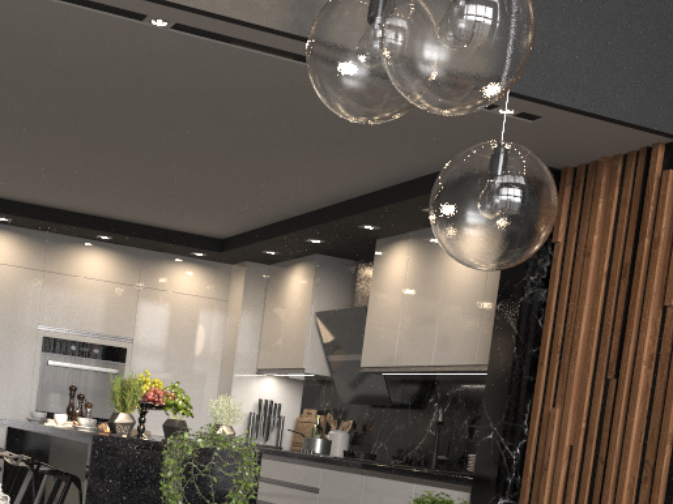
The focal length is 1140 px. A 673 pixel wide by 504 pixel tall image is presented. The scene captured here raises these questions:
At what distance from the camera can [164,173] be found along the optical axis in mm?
6696

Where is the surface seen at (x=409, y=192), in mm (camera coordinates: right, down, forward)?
(374, -293, 6244)

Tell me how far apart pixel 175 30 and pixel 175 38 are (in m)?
0.07

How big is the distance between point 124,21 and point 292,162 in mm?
1924

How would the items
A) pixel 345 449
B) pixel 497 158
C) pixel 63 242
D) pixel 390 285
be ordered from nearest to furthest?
1. pixel 497 158
2. pixel 390 285
3. pixel 345 449
4. pixel 63 242

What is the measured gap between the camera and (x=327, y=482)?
706 centimetres

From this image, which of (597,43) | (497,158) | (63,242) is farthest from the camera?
(63,242)

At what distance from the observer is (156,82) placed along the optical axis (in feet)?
16.5

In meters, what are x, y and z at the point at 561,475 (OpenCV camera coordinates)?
(1.03, 1.01, 5.22)

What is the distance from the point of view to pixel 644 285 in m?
5.06

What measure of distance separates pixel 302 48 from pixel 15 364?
4.75m

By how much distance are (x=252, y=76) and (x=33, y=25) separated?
2.87 ft

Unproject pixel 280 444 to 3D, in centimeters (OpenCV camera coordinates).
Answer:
(-42, 147, 884)

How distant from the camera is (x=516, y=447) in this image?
18.1 feet

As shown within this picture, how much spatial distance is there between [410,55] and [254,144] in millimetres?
4038

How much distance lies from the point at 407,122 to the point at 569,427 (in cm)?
153

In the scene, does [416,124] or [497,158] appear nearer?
[497,158]

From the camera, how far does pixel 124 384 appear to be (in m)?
5.62

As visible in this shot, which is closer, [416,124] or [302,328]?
[416,124]

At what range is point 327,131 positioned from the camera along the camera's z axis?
5.49 metres

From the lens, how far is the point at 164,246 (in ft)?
28.4

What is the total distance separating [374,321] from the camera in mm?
7295

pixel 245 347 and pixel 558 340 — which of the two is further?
pixel 245 347
